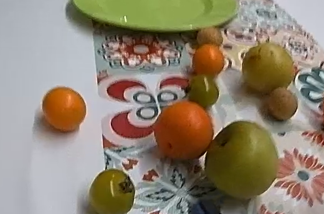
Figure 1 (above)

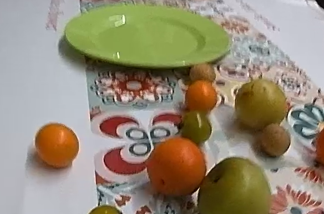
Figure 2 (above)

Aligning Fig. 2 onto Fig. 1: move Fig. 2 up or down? Up
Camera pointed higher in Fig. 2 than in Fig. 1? Yes
